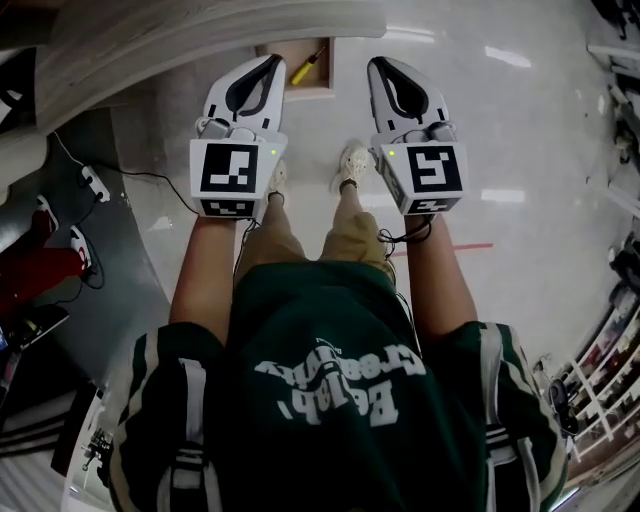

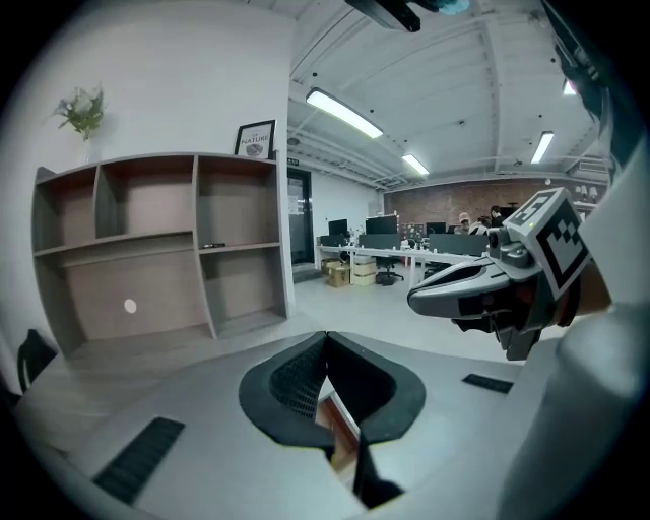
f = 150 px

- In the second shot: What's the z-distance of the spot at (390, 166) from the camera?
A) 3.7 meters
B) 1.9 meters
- A) 3.7 meters
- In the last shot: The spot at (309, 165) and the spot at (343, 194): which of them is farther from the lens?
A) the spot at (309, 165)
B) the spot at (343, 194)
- B) the spot at (343, 194)
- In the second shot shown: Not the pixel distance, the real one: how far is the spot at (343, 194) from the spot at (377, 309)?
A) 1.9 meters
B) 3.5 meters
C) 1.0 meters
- B) 3.5 meters
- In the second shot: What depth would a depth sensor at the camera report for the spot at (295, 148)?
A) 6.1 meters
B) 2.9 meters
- B) 2.9 meters
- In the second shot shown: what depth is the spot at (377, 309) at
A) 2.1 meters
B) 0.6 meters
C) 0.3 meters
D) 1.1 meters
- A) 2.1 meters
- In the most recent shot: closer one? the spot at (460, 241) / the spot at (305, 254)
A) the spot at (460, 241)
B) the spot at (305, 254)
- A) the spot at (460, 241)
